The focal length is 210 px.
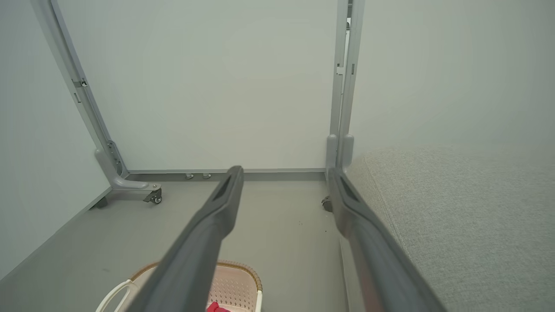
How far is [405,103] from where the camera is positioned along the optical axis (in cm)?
77.1

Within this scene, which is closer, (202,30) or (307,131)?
(202,30)

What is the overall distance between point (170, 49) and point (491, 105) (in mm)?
1178

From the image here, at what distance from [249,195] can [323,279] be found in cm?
44.9

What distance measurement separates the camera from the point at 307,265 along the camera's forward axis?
0.615 meters

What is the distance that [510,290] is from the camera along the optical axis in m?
0.198

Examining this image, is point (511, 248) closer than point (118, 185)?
Yes

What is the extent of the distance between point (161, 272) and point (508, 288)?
0.320m

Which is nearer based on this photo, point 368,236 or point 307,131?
point 368,236

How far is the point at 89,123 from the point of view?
775 millimetres

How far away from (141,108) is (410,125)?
1065 mm

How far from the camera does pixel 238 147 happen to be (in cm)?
91.1

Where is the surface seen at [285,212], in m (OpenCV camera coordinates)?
(0.030, 0.218, 0.810)

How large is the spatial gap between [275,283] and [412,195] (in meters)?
0.430

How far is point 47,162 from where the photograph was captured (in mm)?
632

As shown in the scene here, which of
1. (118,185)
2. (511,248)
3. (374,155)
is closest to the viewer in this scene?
(511,248)

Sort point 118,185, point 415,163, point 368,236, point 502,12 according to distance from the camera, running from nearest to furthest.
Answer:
point 368,236, point 415,163, point 502,12, point 118,185

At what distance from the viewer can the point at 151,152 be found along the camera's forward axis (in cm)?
94.2

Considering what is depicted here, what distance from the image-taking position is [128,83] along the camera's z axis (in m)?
0.801

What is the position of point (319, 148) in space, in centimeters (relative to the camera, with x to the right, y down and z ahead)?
(17.5, -2.6, 89.2)

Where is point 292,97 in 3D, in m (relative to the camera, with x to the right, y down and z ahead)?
(0.057, -0.218, 0.799)

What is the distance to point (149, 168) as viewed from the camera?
98.1 centimetres

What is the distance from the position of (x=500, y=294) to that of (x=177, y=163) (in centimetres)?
102.8
